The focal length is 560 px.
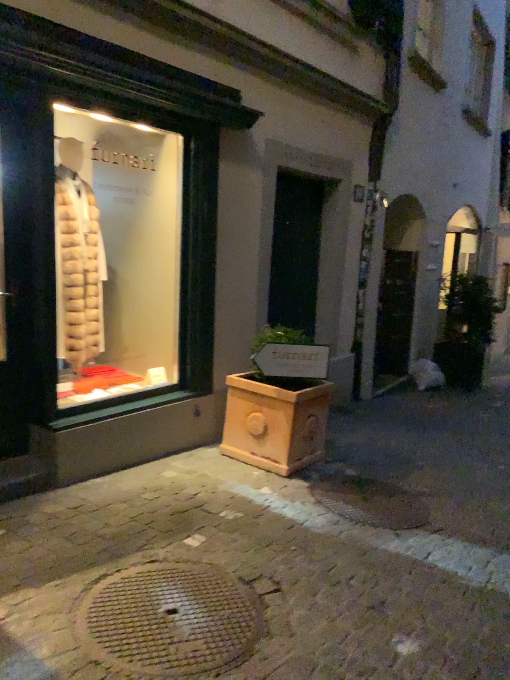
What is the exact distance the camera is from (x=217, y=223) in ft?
13.4

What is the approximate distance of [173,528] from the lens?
278cm

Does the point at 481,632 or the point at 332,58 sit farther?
the point at 332,58

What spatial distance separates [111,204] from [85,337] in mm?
1002

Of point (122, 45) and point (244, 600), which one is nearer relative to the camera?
point (244, 600)

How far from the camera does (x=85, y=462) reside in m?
3.34

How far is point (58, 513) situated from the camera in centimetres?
284

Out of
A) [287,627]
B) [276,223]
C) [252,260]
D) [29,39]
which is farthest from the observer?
[276,223]

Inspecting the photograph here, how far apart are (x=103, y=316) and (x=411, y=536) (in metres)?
2.58

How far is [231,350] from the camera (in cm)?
439

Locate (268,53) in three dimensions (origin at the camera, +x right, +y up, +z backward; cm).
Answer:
(10, 203, -410)

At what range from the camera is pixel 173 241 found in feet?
12.9

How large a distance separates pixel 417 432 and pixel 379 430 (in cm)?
32

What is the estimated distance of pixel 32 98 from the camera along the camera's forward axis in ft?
9.47

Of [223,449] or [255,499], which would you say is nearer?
[255,499]

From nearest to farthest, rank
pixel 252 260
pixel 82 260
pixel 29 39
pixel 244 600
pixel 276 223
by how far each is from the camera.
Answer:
pixel 244 600 < pixel 29 39 < pixel 82 260 < pixel 252 260 < pixel 276 223

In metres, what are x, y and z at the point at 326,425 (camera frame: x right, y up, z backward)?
(0.64, -0.81, -4.96)

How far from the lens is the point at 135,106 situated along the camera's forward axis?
3223 mm

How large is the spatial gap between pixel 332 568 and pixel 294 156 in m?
3.30

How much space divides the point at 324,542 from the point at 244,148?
9.21ft

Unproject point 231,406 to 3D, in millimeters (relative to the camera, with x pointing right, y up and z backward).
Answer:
(-158, -510, -3896)

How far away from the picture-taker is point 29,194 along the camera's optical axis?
9.92ft

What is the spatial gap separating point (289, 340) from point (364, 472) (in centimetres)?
105
